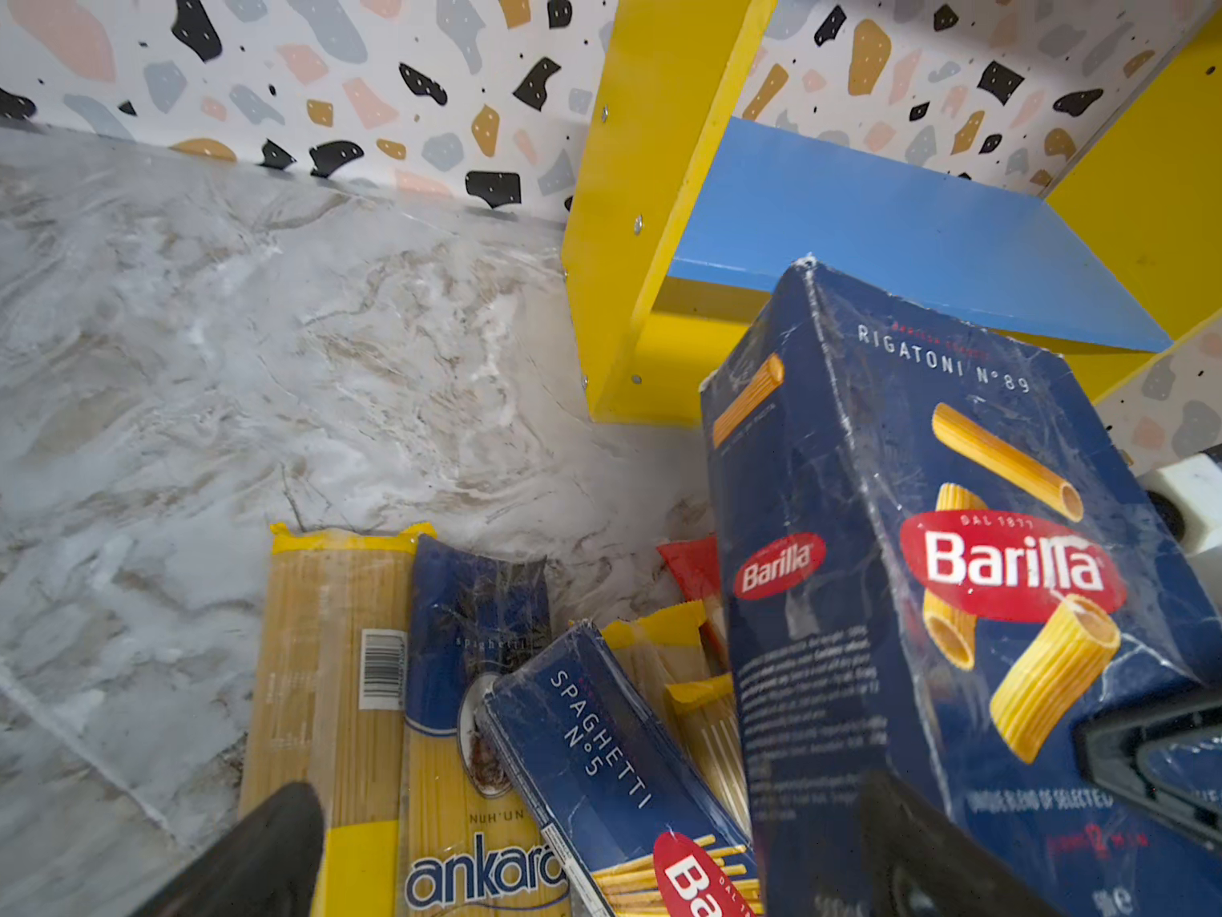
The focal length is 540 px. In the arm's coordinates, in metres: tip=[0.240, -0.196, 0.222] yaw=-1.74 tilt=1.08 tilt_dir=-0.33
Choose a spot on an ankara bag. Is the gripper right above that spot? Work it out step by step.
Ankara bag: pixel (476, 750)
Going straight down, the gripper lands at: (471, 871)
Offset right in the image ≈ -0.002 m
Offset up in the image ≈ 0.047 m
Image right, in the arm's axes = (cos(yaw), sin(yaw)) = (cos(-1.74), sin(-1.74)) = (-0.168, -0.986)
Image up, in the arm's axes = (-sin(yaw), cos(yaw)) = (0.986, -0.168)
Move = offset right * image right + offset up * image up = -0.002 * (-0.168, -0.986) + 0.047 * (0.986, -0.168) = (0.047, -0.006) m
Goal = tip + move = (0.240, -0.196) + (0.047, -0.006) = (0.287, -0.202) m
Distance to move = sqrt(0.047^2 + (-0.006)^2) = 0.047 m
Lined up (within 0.02 m)? 0.047 >= 0.02, so no
